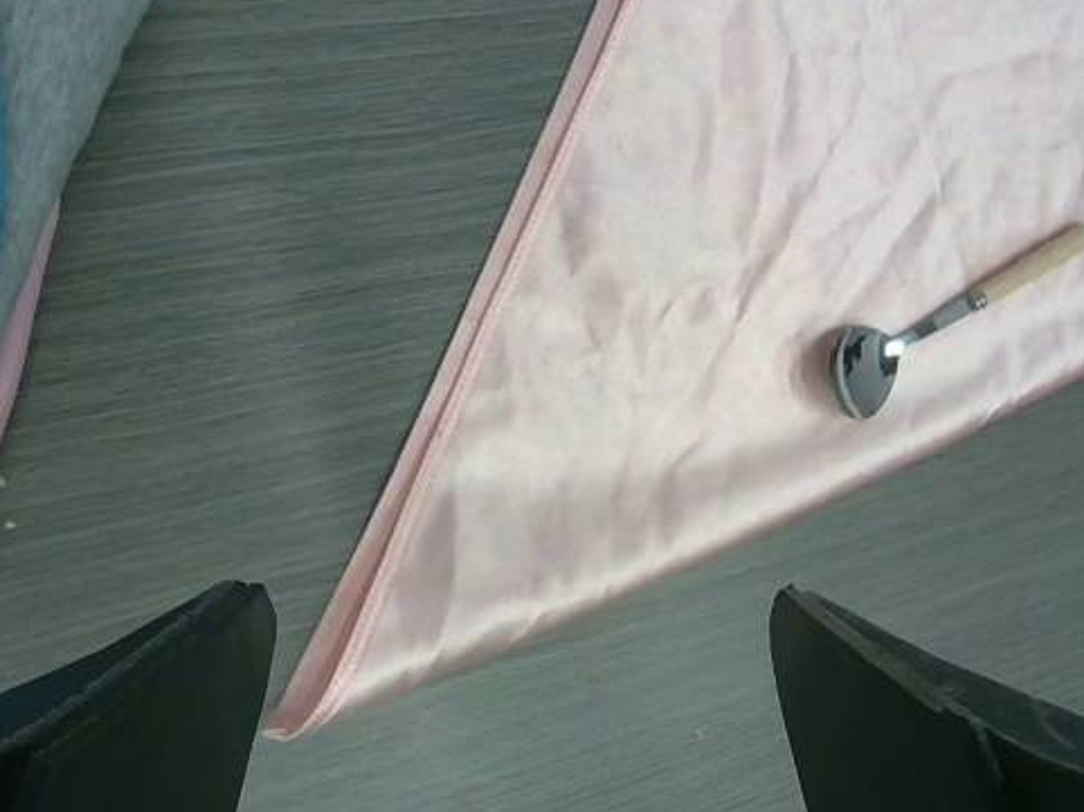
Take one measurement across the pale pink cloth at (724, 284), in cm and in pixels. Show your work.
True size ≈ 21.7 cm
Endpoints: (598, 7), (823, 501)
Size in pixels = √((823 − 598)² + (501 − 7)²) = 543 px
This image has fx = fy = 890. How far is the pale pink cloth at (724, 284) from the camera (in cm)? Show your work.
Distance from the camera = focal length × true size ÷ size in pixels = 890 × 21.7 ÷ 543 = 35.6 cm
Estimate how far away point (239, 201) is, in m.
0.301
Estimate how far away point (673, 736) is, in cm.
36.0
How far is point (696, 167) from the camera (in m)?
0.350
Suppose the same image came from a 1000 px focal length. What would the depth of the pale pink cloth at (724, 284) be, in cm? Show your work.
Distance from the camera = focal length × true size ÷ size in pixels = 1000 × 21.7 ÷ 543 = 40.0 cm
